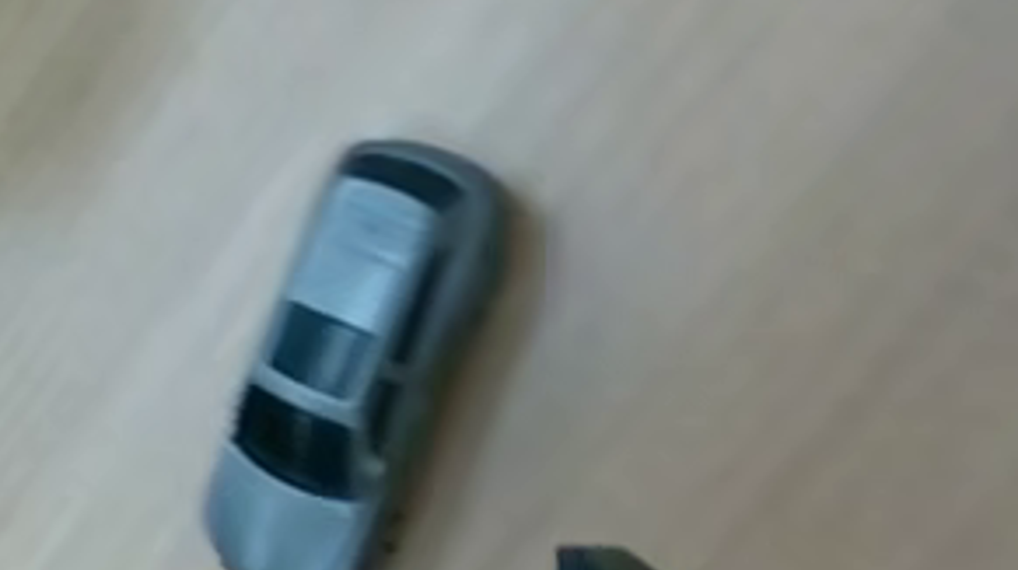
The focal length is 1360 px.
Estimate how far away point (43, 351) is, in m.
0.222
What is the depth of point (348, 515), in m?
0.187
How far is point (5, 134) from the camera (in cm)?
23.0
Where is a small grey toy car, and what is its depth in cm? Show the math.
Location: (397, 271)
Edges: (268, 336), (433, 406)
Size in the image = sqrt((433 - 268)**2 + (406 - 336)**2) = 179 px
True size ~ 2.5 cm
Distance = focal length * true size / size in the image = 1360 * 2.5 / 179 = 19.0 cm
